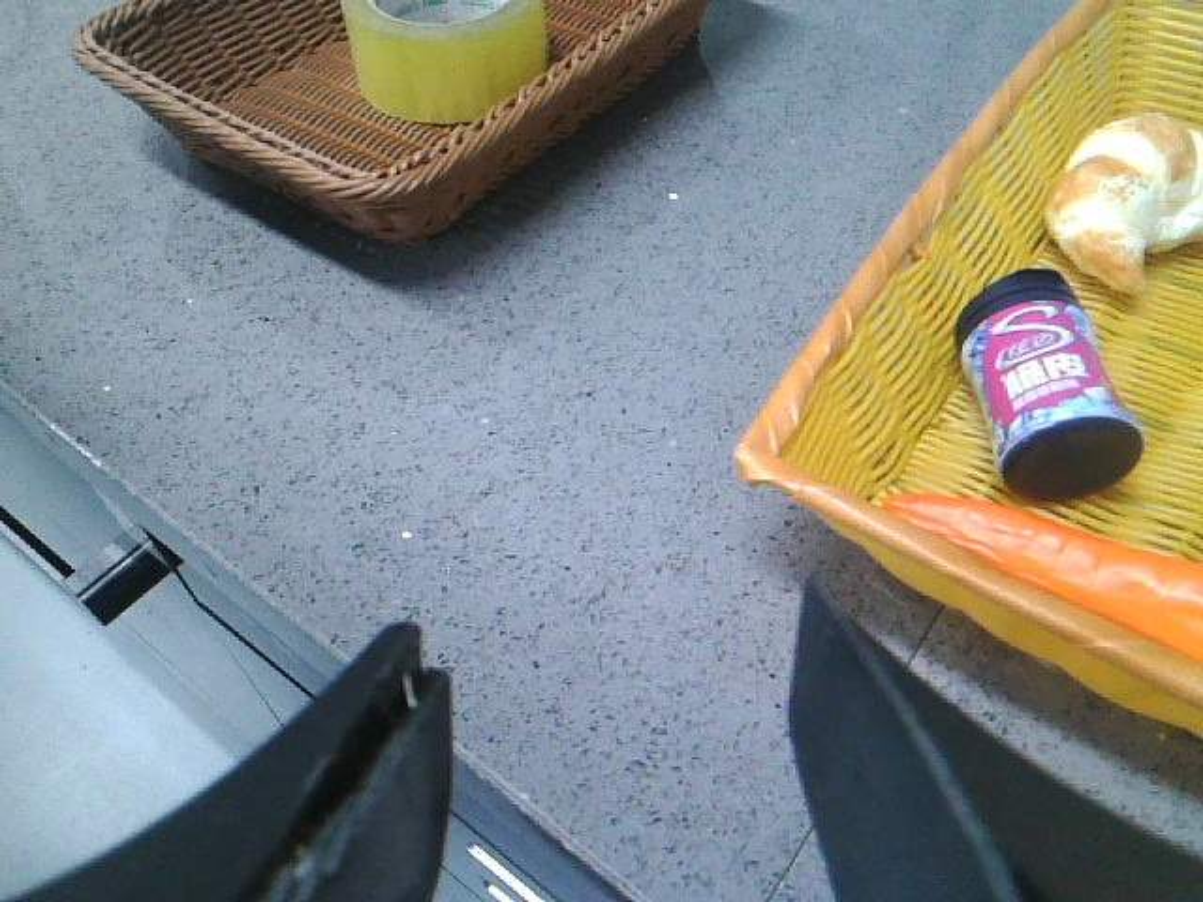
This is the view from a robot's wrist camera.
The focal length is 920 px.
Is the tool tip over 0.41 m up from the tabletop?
No.
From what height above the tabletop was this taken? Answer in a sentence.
It's 0.296 m up.
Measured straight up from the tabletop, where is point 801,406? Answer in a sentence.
Its height is 0.065 m.
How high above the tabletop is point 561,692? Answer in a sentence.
It's 0.000 m up.
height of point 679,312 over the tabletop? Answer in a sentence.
Its height is 0.000 m.
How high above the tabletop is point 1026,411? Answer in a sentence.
Its height is 0.049 m.
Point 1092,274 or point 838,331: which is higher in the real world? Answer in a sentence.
It's point 838,331.
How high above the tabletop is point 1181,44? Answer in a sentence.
It's 0.060 m up.
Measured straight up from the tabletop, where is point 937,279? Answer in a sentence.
It's 0.042 m up.
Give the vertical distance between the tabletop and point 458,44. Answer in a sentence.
Its height is 0.058 m.
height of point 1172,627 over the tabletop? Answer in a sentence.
Its height is 0.039 m.
